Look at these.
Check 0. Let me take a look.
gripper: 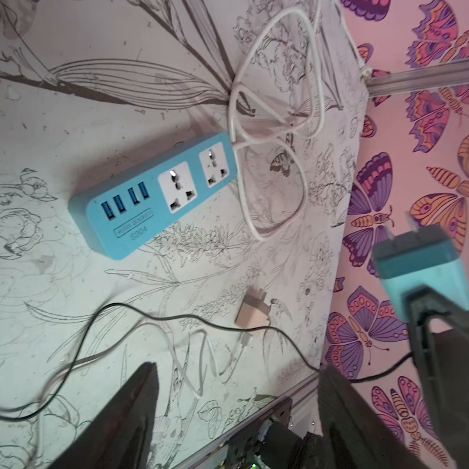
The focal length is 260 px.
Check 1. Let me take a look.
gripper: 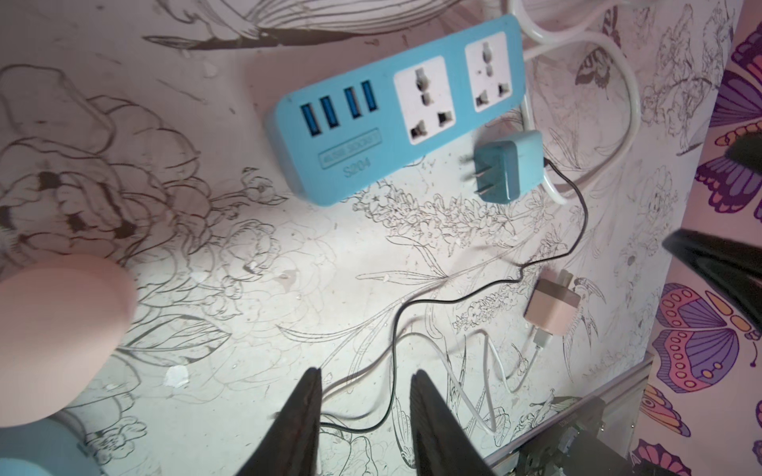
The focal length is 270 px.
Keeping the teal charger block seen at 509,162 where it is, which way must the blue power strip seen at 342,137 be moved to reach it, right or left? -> Right
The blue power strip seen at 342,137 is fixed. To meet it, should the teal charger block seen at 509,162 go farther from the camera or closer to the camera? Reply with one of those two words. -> Closer
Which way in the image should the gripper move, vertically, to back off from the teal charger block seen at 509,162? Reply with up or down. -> Down
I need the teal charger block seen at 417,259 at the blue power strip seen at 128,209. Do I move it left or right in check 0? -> Left
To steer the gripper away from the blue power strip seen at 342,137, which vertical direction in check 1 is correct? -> Down
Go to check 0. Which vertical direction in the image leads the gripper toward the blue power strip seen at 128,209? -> Up
